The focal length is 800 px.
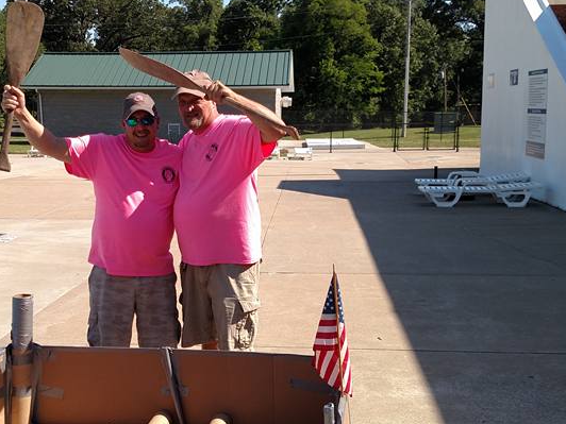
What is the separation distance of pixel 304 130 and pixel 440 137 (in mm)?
8299

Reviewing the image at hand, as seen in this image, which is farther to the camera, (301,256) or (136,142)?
(301,256)

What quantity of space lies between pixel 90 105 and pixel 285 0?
102ft

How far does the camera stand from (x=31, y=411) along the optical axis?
2.98m

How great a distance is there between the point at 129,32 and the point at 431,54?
867 inches

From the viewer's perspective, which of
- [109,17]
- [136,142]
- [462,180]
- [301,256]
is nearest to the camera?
[136,142]

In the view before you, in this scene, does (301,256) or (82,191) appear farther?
(82,191)

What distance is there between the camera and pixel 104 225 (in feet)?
11.7

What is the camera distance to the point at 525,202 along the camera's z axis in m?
13.4

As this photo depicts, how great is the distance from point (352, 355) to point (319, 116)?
135 ft

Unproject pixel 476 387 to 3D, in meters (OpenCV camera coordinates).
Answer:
(1.14, 1.04, 4.92)

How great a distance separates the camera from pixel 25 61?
3.38 m

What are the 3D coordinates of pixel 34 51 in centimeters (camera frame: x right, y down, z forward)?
(-106, -68, 331)

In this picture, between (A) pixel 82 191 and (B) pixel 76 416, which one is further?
(A) pixel 82 191

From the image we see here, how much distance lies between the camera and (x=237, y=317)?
3647 millimetres

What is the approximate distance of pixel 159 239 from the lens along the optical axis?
11.8 feet

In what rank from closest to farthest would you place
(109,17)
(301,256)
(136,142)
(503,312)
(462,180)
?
(136,142) → (503,312) → (301,256) → (462,180) → (109,17)

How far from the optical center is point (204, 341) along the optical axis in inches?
150

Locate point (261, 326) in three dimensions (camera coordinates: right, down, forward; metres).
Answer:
(-0.17, 0.89, 6.19)

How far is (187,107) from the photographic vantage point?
350 centimetres

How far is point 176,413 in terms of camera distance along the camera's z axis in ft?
9.78

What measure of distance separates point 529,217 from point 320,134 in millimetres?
33930

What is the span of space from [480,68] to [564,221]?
49.5 metres
